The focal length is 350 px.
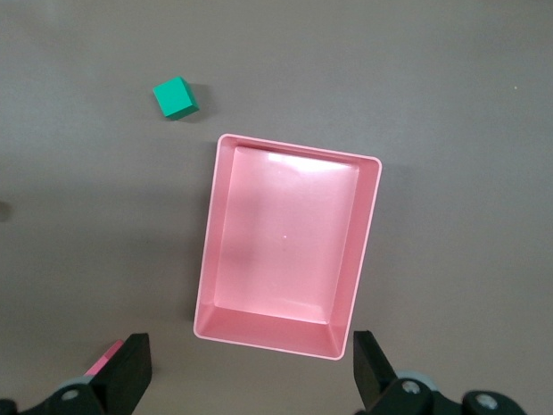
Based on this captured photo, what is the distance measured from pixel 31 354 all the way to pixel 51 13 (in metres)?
0.633

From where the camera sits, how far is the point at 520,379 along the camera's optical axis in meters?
0.641

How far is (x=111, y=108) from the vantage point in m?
0.604

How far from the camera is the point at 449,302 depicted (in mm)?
627

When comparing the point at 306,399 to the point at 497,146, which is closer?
the point at 497,146

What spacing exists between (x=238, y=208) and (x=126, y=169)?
214 mm

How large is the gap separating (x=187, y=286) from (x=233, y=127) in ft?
0.990

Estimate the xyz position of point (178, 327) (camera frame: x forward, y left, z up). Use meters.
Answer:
(0.649, 0.185, -0.227)

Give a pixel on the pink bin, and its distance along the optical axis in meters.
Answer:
(367, 219), 0.518 meters

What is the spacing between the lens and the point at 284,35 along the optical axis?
0.580 metres

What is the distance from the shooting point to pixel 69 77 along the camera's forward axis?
1.966 ft

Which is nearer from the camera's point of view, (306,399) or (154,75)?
(154,75)

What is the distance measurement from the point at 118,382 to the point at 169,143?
1.763 ft

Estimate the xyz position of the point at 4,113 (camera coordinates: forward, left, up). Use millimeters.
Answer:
(610, 487, 167)

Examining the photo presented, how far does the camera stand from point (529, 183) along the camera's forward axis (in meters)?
0.597

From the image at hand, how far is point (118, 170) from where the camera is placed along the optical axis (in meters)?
0.617

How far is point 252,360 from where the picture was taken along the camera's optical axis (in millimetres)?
653

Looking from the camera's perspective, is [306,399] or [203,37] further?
[306,399]
